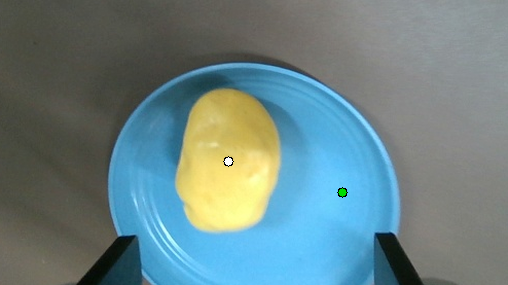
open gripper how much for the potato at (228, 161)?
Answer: Somewhere near 58 mm.
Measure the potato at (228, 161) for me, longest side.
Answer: Somewhere around 87 mm.
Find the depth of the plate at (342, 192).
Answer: I'd estimate 274 mm.
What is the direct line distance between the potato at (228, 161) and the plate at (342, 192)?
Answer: Approximately 90 mm.
